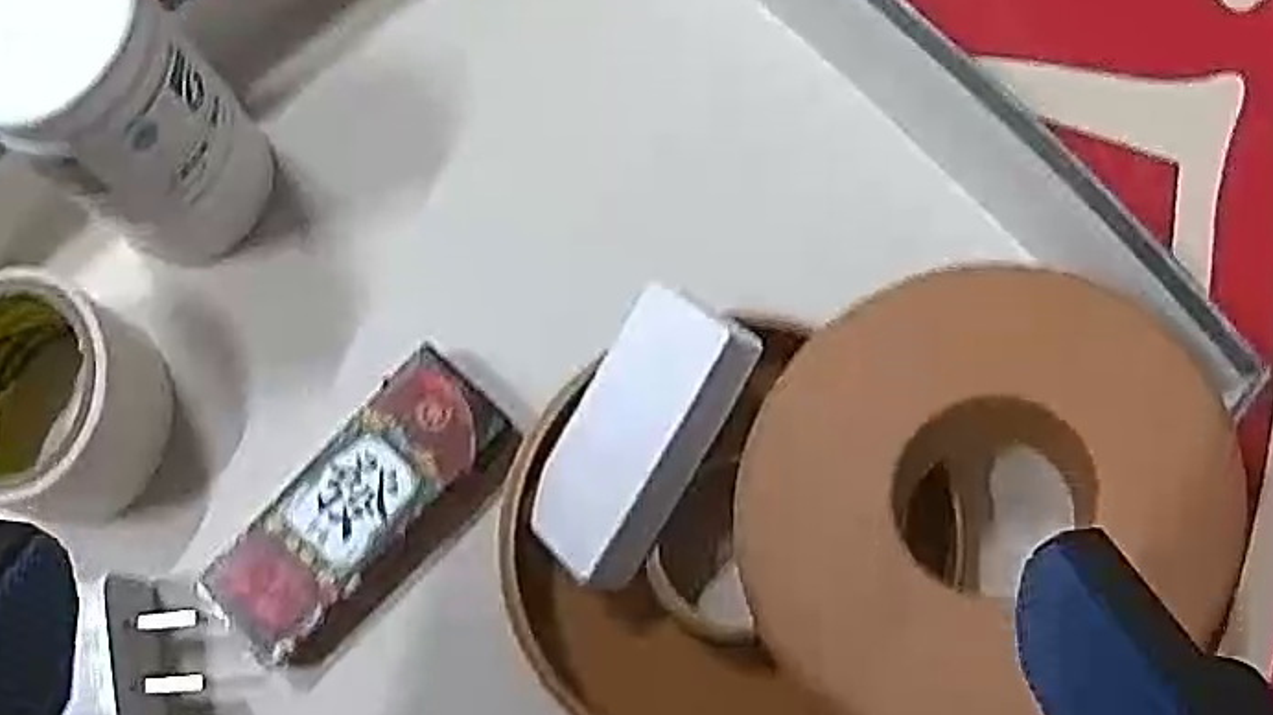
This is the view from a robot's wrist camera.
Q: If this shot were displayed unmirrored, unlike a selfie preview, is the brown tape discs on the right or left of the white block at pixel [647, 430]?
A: right
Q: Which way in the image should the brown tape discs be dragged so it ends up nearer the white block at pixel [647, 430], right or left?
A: left
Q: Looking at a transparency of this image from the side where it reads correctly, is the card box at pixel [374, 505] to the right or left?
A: left
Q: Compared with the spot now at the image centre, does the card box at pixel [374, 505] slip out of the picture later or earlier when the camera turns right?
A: earlier
